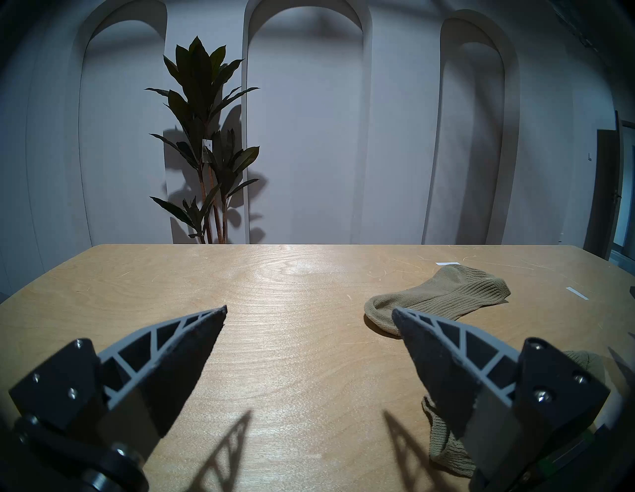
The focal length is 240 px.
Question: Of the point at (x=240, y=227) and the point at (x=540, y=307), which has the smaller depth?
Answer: point at (x=540, y=307)

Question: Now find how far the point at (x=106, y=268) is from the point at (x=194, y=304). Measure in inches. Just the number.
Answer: 8.0

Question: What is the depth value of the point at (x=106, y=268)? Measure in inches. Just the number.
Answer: 13.0

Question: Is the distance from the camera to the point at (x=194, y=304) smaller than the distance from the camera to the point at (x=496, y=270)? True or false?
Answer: true

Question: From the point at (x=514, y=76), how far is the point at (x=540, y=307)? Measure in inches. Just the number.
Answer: 93.1

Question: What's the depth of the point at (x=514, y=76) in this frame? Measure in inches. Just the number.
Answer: 60.7

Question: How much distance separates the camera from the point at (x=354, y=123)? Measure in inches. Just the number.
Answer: 65.2

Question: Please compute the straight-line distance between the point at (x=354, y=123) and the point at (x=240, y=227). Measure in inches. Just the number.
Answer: 42.4

